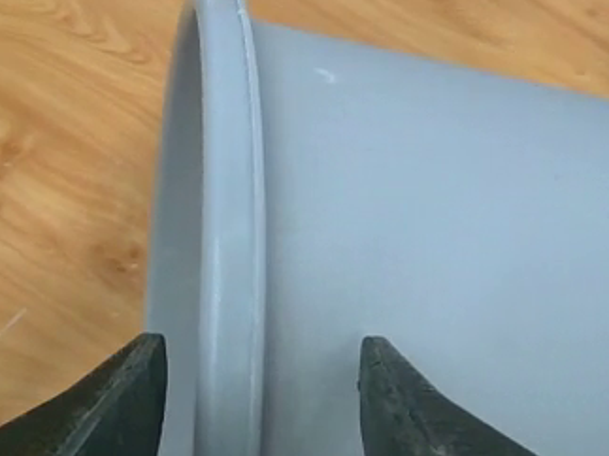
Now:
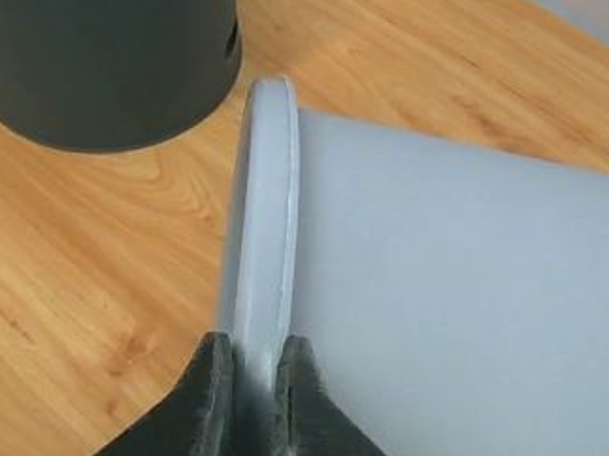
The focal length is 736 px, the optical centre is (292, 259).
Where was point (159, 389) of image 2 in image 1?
[44, 190]
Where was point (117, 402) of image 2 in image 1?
[1, 203]
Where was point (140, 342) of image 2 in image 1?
[15, 144]
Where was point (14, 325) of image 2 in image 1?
out of view
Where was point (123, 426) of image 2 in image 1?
[11, 225]
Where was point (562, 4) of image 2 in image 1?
out of view
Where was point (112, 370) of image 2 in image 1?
out of view
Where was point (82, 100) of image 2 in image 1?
out of view
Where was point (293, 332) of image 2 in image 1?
moved
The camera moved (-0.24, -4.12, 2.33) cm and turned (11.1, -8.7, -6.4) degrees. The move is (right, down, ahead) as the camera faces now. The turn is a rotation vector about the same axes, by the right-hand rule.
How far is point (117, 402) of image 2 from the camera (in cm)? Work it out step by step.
In image 1: (1, 203)
Lens distortion: small
Without the rotation = (1, 203) rotated by (-11.1, 8.7, 6.4) degrees = (124, 321)
Shift in y = 321 - 402 = -81 px
Pixels from centre = 321 - 259 = 62 px
Depth = (focal length * move down - pixels from centre * move ahead) / shift = (736 * (-4.12) - 62 * 2.33) / (-81) = (-3032.32 - 144.46) / (-81) = -3176.78 / (-81) = 39.2 cm
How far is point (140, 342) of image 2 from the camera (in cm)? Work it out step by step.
In image 1: (15, 144)
Lens distortion: small
Without the rotation = (15, 144) rotated by (-11.1, 8.7, 6.4) degrees = (145, 267)
Shift in y = 267 - 342 = -75 px
Pixels from centre = 267 - 259 = 8 px
Depth = (focal length * move down - pixels from centre * move ahead) / shift = (736 * (-4.12) - 8 * 2.33) / (-75) = (-3032.32 - 18.64) / (-75) = -3050.96 / (-75) = 40.7 cm
